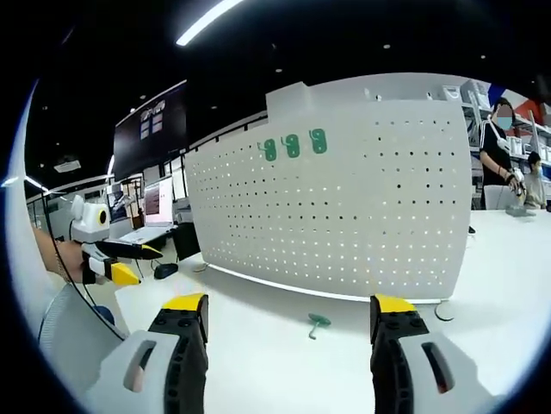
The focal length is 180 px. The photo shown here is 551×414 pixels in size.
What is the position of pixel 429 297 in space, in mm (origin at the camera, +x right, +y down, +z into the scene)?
(282, 169, 248)

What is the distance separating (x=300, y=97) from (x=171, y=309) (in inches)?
122.58

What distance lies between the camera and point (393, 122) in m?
0.227

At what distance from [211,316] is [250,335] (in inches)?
4.22

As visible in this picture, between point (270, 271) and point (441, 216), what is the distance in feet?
1.255

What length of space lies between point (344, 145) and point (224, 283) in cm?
45.0

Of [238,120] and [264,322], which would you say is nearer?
[264,322]

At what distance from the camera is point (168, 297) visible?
38.3cm

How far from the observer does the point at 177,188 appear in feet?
16.412

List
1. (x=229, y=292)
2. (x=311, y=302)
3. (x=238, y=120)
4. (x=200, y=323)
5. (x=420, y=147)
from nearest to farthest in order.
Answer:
(x=200, y=323) < (x=420, y=147) < (x=311, y=302) < (x=229, y=292) < (x=238, y=120)

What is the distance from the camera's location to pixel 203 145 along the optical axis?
177.11 inches

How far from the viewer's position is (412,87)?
1.703m

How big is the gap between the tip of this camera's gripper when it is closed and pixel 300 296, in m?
0.285

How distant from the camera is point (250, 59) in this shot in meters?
1.903

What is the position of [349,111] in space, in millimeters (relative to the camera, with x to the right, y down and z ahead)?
(106, -166, 258)

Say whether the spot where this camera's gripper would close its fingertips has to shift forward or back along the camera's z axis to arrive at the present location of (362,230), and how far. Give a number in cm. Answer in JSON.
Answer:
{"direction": "forward", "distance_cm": 16.9}

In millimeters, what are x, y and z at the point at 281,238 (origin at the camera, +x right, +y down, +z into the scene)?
(-11, 57, 386)

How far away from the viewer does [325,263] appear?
13.68 inches

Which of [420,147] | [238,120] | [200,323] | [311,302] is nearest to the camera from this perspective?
[200,323]

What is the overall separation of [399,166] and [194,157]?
525 millimetres

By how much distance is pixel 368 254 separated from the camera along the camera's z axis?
0.981 ft

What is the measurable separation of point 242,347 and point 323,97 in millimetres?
3075

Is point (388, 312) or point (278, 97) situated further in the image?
point (278, 97)

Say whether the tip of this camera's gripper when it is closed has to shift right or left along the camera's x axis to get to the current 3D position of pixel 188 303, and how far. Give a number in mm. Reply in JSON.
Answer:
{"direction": "left", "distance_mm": 66}

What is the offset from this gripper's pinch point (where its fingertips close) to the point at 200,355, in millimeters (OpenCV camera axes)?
(-50, 9, -72)

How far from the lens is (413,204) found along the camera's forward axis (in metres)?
0.243

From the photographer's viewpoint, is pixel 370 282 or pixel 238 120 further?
pixel 238 120
